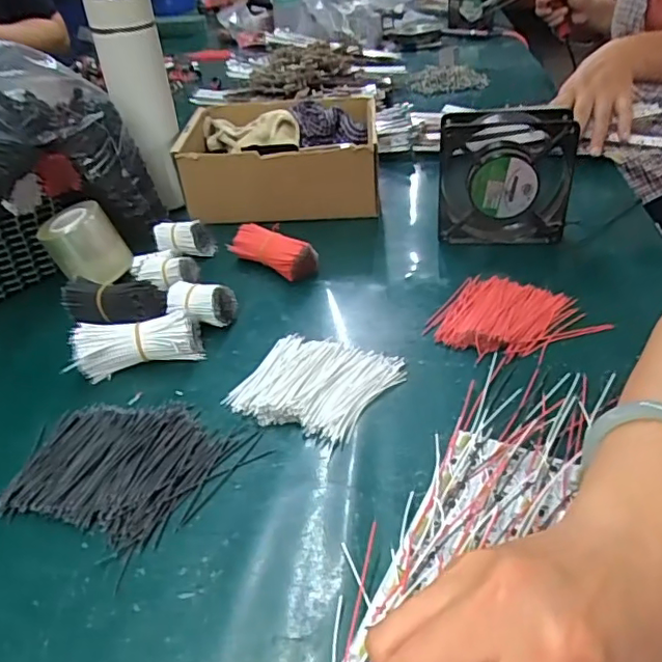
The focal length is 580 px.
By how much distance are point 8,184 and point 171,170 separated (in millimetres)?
182

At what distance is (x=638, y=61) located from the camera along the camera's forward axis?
74.7 centimetres

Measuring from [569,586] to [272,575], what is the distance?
0.159m

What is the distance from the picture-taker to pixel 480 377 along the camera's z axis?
0.420m

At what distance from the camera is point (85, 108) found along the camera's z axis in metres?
0.525

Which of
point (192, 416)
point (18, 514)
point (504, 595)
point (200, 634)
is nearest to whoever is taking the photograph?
point (504, 595)

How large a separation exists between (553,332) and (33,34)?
1.435m

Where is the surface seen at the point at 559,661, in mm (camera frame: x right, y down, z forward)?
(70, 101, 178)

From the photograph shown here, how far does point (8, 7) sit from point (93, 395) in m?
1.231

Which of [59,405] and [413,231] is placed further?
[413,231]

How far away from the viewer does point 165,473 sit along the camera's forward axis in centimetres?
35.7

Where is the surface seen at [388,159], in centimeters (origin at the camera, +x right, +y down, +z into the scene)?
(7.4, -22.2, 75.3)

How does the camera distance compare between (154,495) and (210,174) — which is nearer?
(154,495)

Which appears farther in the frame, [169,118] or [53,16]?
[53,16]

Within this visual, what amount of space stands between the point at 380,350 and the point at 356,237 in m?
0.205

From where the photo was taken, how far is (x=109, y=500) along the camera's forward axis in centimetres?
34.0

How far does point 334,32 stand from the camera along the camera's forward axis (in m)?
1.410

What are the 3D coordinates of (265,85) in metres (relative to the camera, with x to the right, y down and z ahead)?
(-0.097, -0.360, 0.854)

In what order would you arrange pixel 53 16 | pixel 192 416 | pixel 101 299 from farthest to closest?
pixel 53 16
pixel 101 299
pixel 192 416

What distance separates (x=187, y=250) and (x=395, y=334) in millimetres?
238

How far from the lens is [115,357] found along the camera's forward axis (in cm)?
44.0

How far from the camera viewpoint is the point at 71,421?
397 millimetres

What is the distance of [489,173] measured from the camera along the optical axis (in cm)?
53.4
